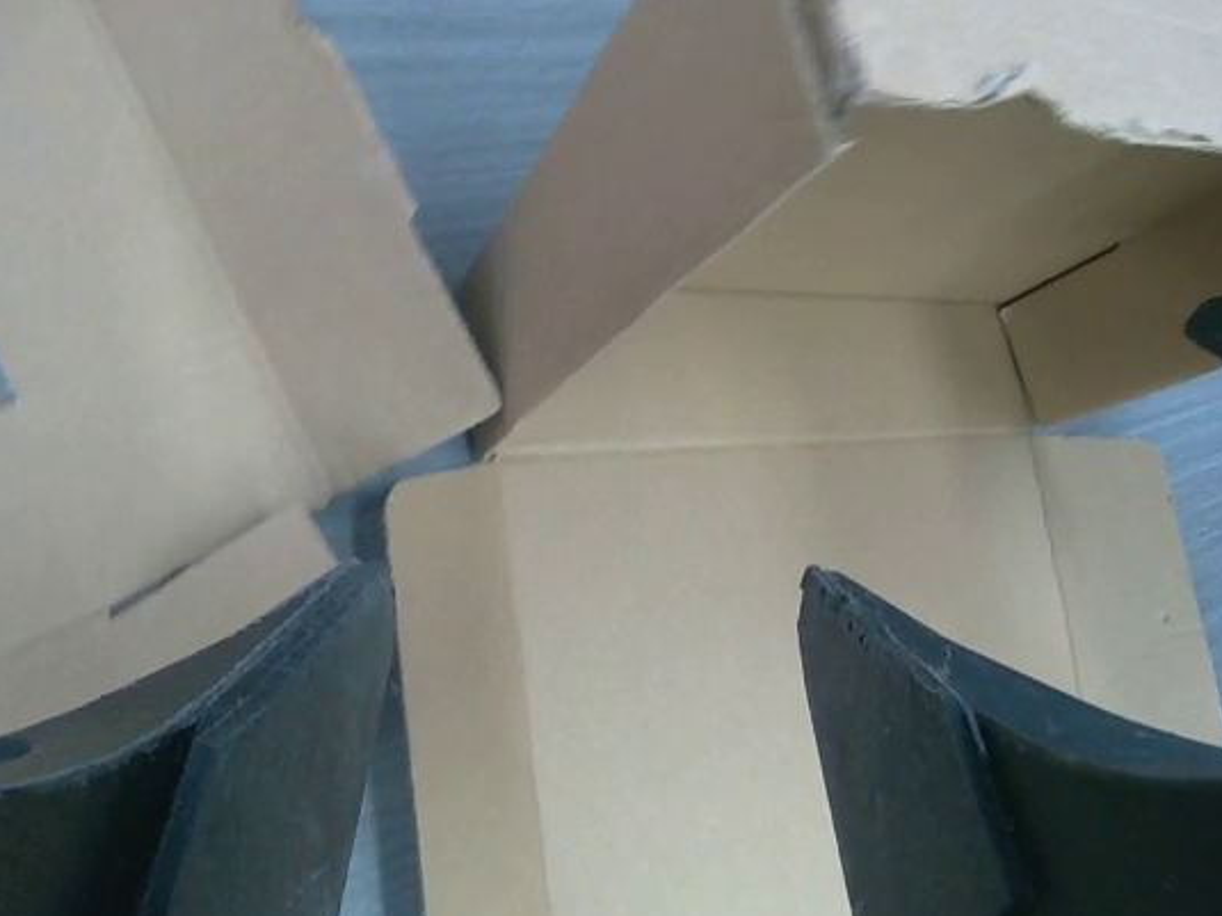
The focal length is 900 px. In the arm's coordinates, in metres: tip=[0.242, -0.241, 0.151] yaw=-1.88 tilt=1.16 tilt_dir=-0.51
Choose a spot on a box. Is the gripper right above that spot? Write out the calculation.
Box: pixel (889, 197)
Going straight down, the gripper lands at: (405, 635)
Error right in the picture ≈ 0.122 m
Error up in the picture ≈ 0.131 m
Picture right, in the arm's axes = (cos(yaw), sin(yaw)) = (cos(-1.88), sin(-1.88)) = (-0.304, -0.953)
Picture up, in the arm's axes = (-sin(yaw), cos(yaw)) = (0.953, -0.304)
Move = error right * picture right + error up * picture up = 0.122 * (-0.304, -0.953) + 0.131 * (0.953, -0.304) = (0.088, -0.156) m
Target = tip + move = (0.242, -0.241) + (0.088, -0.156) = (0.330, -0.397) m
Length of the move = sqrt(0.088^2 + (-0.156)^2) = 0.179 m
Lined up (within 0.02 m)? 0.179 >= 0.02, so no
